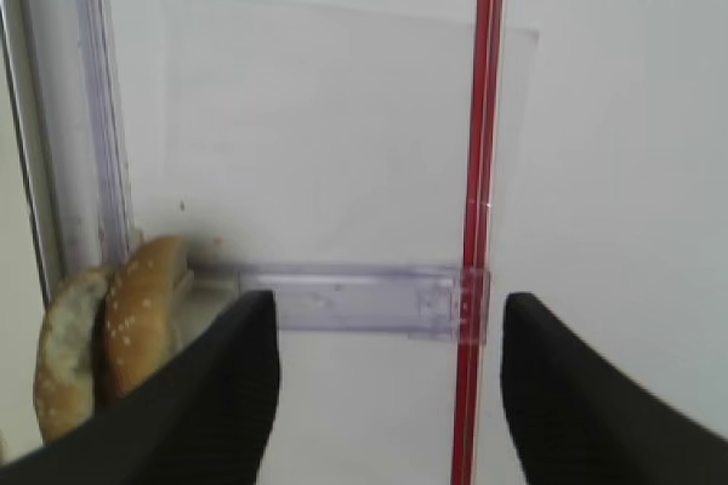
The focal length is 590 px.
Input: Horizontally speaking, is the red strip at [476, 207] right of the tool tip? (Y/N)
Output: Y.
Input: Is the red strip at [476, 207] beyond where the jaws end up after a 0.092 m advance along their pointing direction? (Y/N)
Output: Y.
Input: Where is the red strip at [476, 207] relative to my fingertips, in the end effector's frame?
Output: Right by 0.039 m, down by 0.038 m and forward by 0.144 m.
